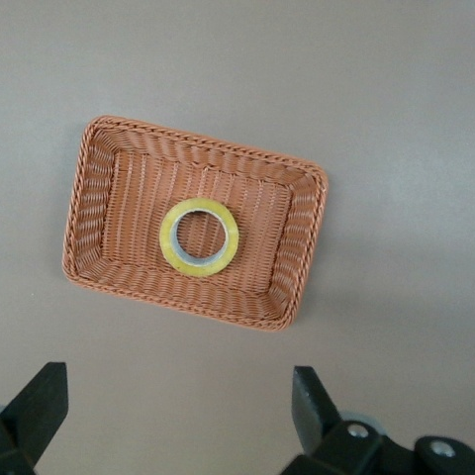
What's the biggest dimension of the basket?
0.344 m.

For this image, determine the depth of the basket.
0.585 m.

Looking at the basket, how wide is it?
0.246 m.

